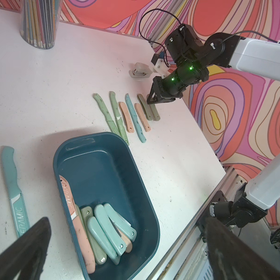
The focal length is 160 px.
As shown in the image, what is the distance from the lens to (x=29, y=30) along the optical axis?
1.157 ft

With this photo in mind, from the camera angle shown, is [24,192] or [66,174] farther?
[66,174]

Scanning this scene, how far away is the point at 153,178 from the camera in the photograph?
0.45m

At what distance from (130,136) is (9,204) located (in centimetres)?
30.5

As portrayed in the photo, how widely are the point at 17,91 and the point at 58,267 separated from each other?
1.075 ft

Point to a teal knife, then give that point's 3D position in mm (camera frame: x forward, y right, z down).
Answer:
(14, 189), at (246, -211, 78)

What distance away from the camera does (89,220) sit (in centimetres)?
28.4

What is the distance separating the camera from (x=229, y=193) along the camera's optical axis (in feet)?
2.10

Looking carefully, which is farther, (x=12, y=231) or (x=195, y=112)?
(x=195, y=112)

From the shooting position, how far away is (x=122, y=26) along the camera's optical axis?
666 millimetres

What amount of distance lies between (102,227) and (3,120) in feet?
0.89

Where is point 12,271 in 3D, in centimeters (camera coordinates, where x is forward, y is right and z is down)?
(6.1, -5.3, 5.1)

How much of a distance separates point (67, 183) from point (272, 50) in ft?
1.55

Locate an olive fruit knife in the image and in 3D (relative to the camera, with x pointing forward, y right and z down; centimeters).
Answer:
(156, 113), at (56.0, 5.4, -8.7)

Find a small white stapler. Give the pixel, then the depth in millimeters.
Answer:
(140, 70), 576 millimeters

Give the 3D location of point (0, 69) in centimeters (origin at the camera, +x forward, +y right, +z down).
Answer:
(31.0, -30.2, -14.2)

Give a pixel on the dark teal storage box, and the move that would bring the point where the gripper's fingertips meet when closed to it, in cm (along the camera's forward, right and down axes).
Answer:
(102, 169), offset (26.1, -7.9, 1.6)

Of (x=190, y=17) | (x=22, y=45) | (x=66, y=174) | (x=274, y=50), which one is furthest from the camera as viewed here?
(x=190, y=17)

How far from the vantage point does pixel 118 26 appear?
656 millimetres

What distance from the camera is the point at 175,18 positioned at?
29.34 inches

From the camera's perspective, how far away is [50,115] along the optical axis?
339 millimetres
